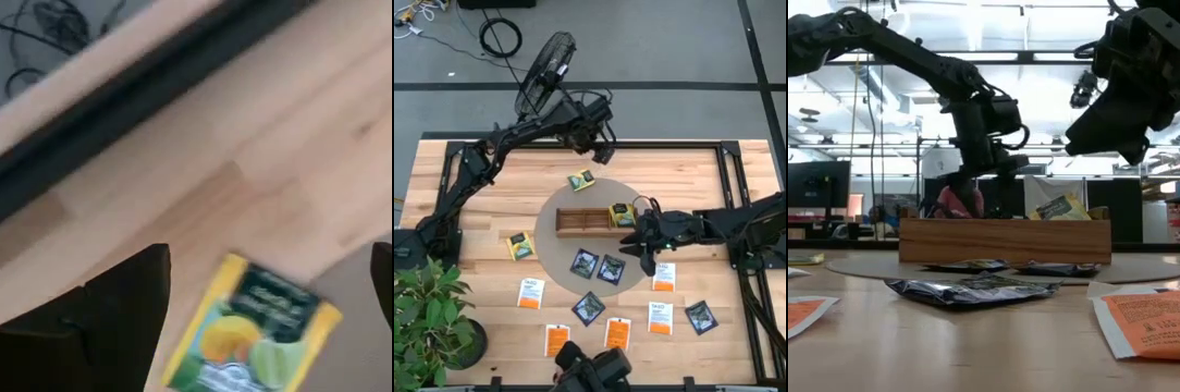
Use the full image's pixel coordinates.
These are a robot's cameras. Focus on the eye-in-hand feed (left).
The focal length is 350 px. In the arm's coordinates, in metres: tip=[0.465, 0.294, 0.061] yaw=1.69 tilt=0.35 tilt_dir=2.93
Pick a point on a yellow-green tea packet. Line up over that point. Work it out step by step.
Yellow-green tea packet: at (250, 328)
Going straight down, the gripper lands at: (248, 236)
Offset right in the image ≈ 0.001 m
Offset up in the image ≈ -0.044 m
Image right, in the arm's axes = (cos(yaw), sin(yaw)) = (cos(1.69), sin(1.69)) = (-0.119, 0.993)
Image up, in the arm's axes = (-sin(yaw), cos(yaw)) = (-0.993, -0.119)
Move = offset right × image right + offset up × image up = 0.001 × (-0.119, 0.993) + (-0.044) × (-0.993, -0.119) = (0.044, 0.006) m
Goal = tip + move = (0.465, 0.294) + (0.044, 0.006) = (0.509, 0.300) m
Length of the move = √(0.044² + 0.006²) = 0.044 m
Lined up already (within 0.02 m)? 0.044 ≥ 0.02, so no
